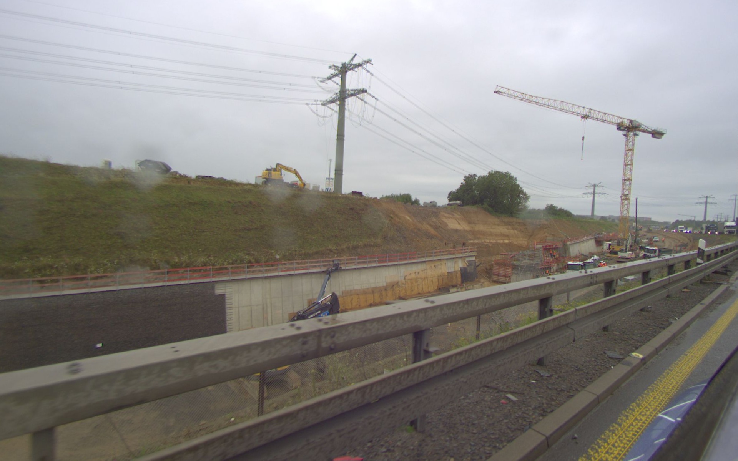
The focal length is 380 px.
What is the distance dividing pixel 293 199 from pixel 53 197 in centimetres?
2833

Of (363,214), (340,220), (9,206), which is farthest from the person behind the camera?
(363,214)

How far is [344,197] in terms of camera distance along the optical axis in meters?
66.2

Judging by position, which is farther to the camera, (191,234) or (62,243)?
(191,234)

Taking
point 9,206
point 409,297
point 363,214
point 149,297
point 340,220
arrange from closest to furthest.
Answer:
point 149,297, point 9,206, point 409,297, point 340,220, point 363,214

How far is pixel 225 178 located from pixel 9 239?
28439 millimetres

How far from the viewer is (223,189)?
173 ft

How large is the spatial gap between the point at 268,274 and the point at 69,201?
21934 millimetres

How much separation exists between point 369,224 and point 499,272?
2975 cm

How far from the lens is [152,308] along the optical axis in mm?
33576

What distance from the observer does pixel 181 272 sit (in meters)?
37.7

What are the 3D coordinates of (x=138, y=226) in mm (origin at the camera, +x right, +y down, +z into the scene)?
(-23967, -16, 40516)

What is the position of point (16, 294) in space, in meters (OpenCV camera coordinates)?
(-25.60, 4.87, 28.13)

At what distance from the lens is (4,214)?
1392 inches

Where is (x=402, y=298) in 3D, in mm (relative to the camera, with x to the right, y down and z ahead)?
(5303, 9650, 52571)

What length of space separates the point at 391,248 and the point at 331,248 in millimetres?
10928

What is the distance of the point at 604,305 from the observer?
10.0 metres

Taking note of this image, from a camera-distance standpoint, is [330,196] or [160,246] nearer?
[160,246]

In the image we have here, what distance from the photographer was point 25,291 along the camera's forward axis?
28438 millimetres

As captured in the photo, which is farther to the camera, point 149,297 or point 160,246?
point 160,246

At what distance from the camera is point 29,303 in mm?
28626

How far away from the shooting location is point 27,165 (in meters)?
44.5

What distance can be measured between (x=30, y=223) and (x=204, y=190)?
1863cm
